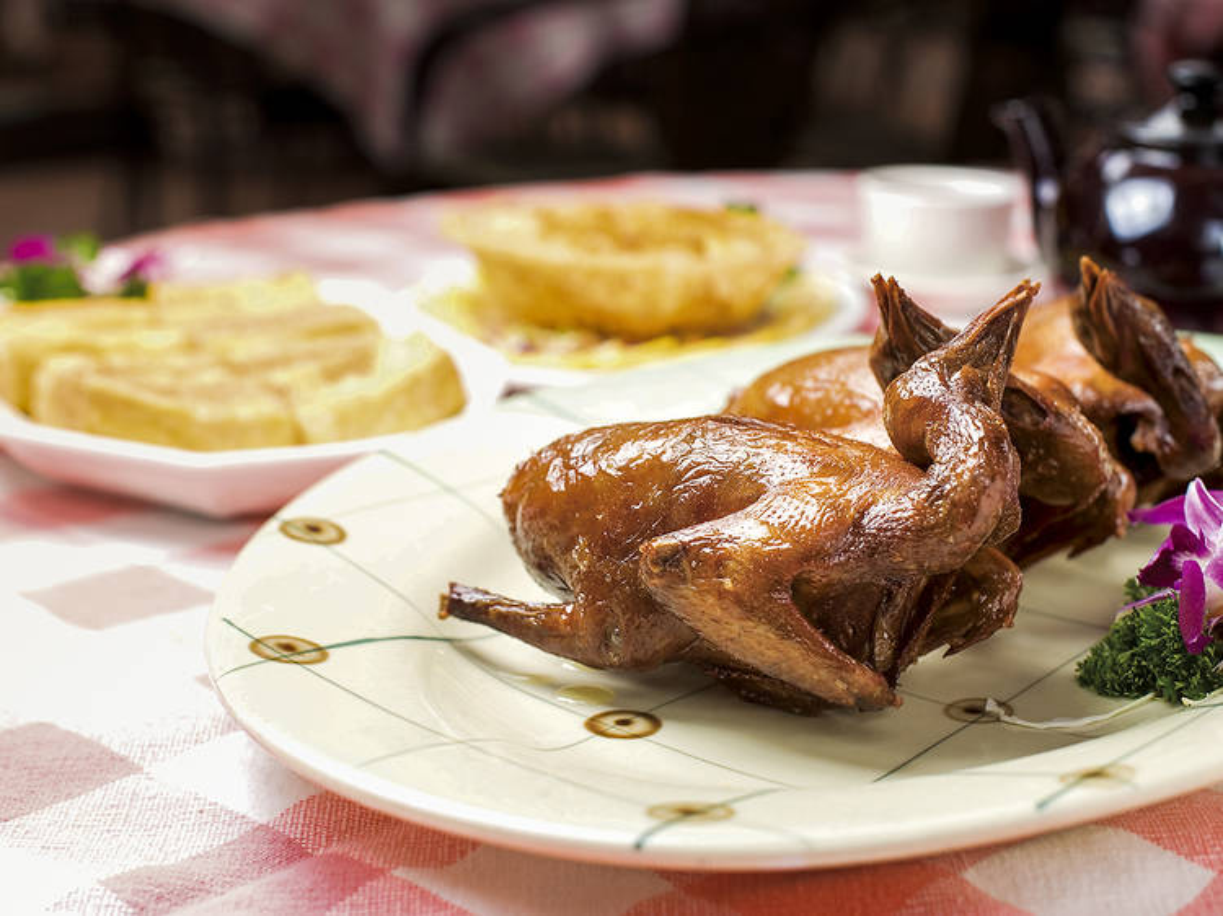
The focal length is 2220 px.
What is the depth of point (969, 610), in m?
0.697
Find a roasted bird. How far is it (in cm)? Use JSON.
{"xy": [778, 537], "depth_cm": 66.7}
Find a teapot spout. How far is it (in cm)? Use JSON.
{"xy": [1037, 162], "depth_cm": 108.1}
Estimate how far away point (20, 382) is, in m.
0.903
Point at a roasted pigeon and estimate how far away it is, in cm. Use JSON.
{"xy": [1029, 413], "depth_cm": 72.0}
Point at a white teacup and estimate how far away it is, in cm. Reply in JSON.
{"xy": [936, 219], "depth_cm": 112.1}
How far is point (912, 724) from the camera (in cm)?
70.3
